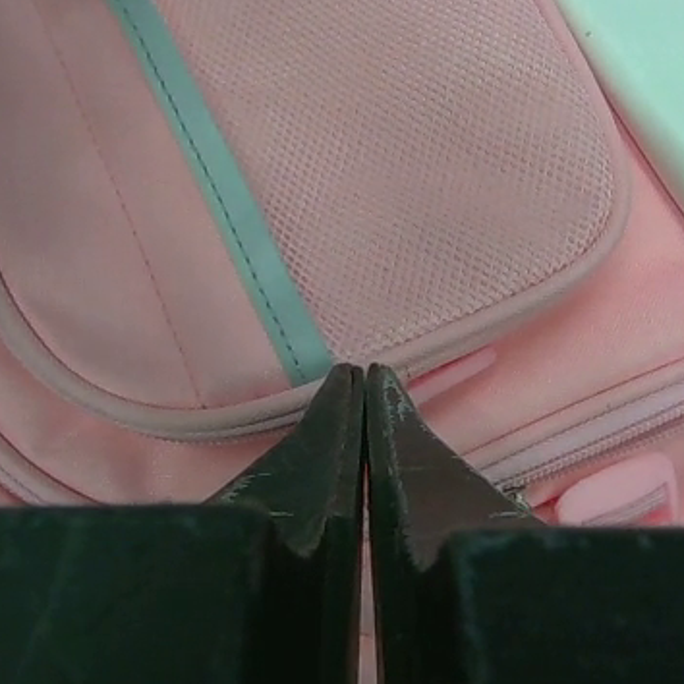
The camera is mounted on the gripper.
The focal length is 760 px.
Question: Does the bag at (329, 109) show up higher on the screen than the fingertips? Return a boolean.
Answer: True.

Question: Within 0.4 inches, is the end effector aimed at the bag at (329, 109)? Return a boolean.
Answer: False

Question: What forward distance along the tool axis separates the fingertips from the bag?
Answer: 2.3 inches.

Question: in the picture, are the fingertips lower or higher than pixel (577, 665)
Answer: Higher.

